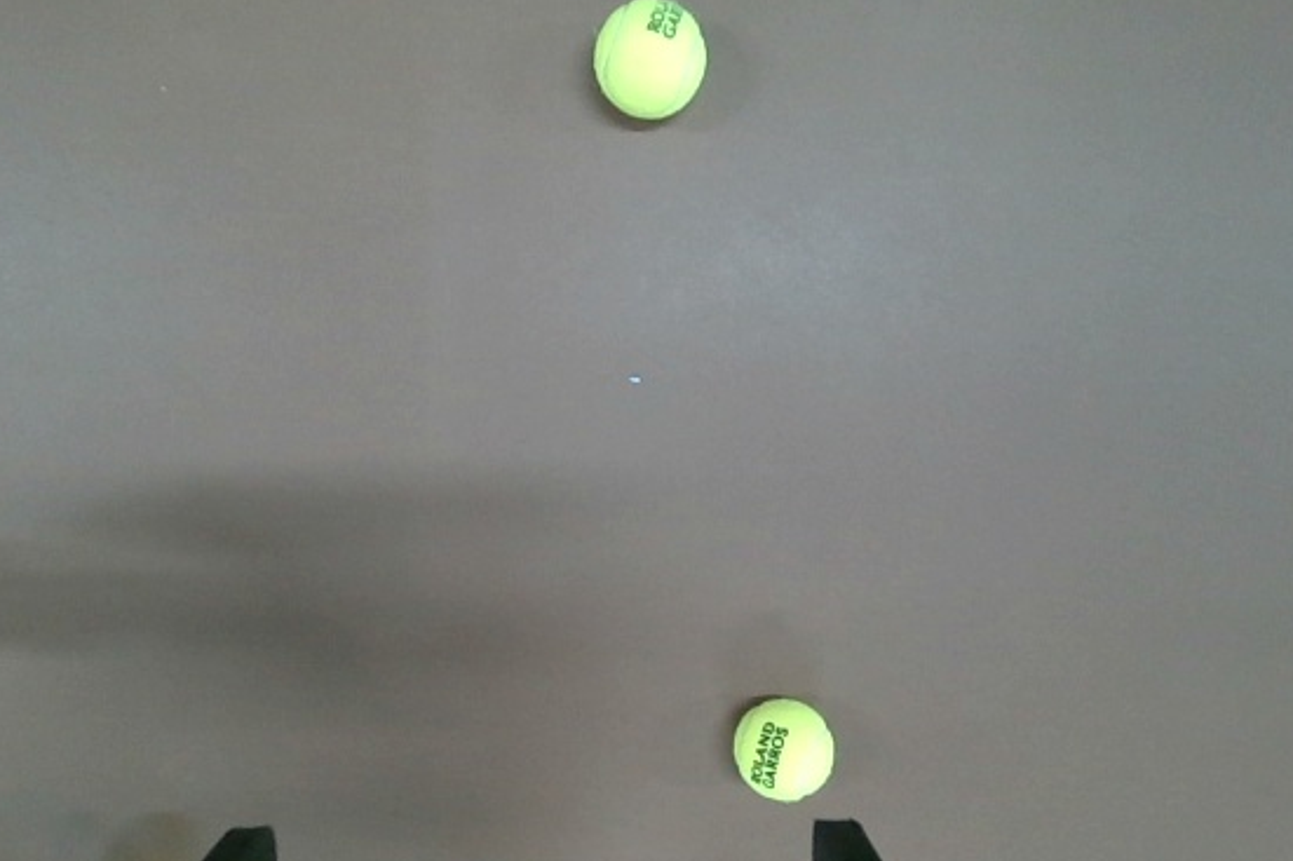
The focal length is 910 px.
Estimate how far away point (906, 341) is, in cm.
61.5
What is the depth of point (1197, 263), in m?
0.60
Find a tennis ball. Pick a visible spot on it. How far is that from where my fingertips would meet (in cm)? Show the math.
Where the fingertips would meet: at (546, 836), depth ≈ 16.4 cm
Tennis ball: at (651, 45), depth ≈ 52.9 cm
Ahead = object depth − fingertip depth = 52.9 − 16.4 = 36.5 cm
Right of the fingertips ≈ 3.7 cm
Down from the fingertips ≈ -32.9 cm
Distance = √(ahead² + right² + down²) = √(36.5² + 3.7² + (-32.9)²) = 49.3 cm
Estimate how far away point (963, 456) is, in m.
0.63
